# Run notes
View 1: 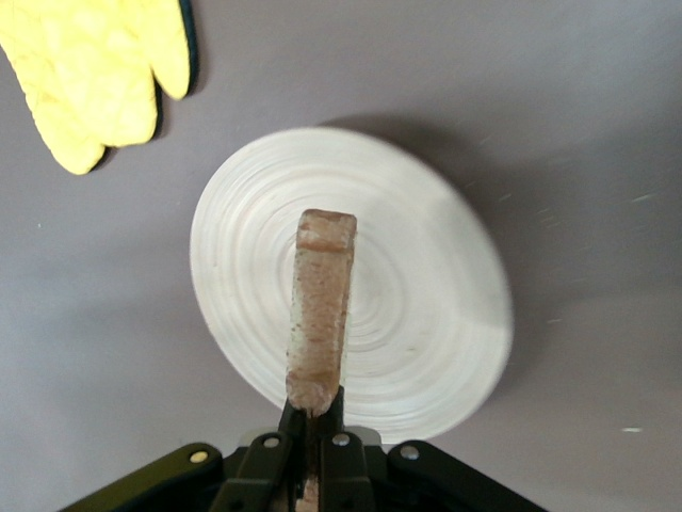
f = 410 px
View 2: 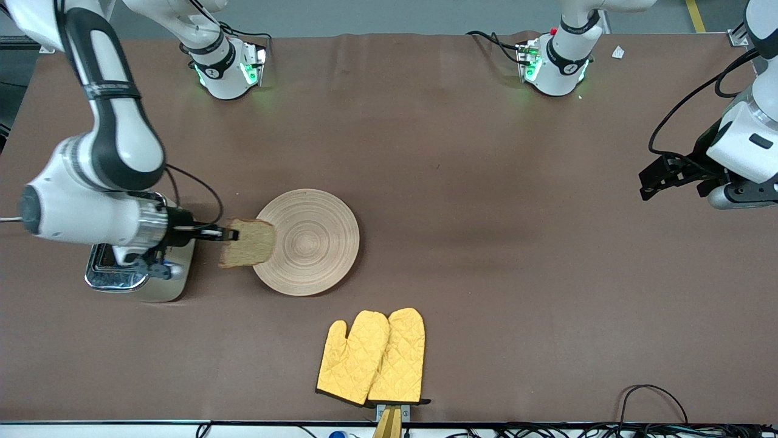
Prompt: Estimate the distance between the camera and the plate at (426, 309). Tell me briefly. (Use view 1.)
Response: That's 0.35 m.

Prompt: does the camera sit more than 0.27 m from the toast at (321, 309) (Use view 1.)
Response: no

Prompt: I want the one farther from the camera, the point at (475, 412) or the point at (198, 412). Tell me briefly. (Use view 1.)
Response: The point at (198, 412) lies farther out.

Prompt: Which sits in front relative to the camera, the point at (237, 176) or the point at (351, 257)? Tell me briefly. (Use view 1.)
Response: It's the point at (351, 257).

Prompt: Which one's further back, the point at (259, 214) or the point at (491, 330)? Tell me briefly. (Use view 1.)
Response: The point at (259, 214), by depth.

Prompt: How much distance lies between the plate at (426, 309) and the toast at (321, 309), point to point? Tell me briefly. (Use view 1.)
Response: Roughly 0.23 m in a straight line.

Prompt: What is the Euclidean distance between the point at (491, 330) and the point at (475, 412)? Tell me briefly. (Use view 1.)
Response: 0.13 m

